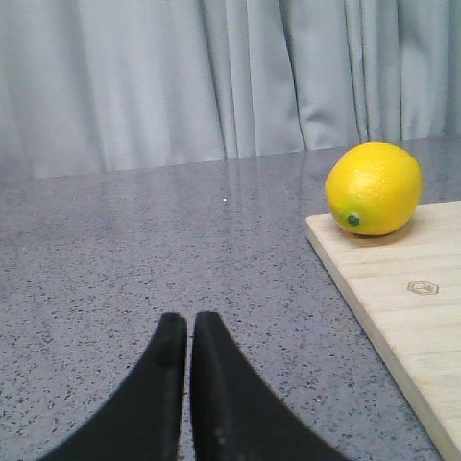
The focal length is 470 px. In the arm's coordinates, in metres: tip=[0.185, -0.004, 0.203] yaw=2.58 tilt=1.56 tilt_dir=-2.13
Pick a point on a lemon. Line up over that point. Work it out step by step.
Lemon: at (375, 184)
Where the gripper would land: below the image
Offset right in the image ≈ 0.131 m
Offset up in the image ≈ 0.223 m
Image right, in the arm's axes = (cos(yaw), sin(yaw)) = (cos(2.58), sin(2.58)) = (-0.846, 0.533)
Image up, in the arm's axes = (-sin(yaw), cos(yaw)) = (-0.533, -0.846)
Move = offset right × image right + offset up × image up = 0.131 × (-0.846, 0.533) + 0.223 × (-0.533, -0.846) = (-0.230, -0.119) m
Target = tip + move = (0.185, -0.004) + (-0.230, -0.119) = (-0.045, -0.123) m
Distance to move = √((-0.230)² + (-0.119)²) = 0.259 m
Lined up before moving (within 0.02 m)? 0.259 ≥ 0.02, so no
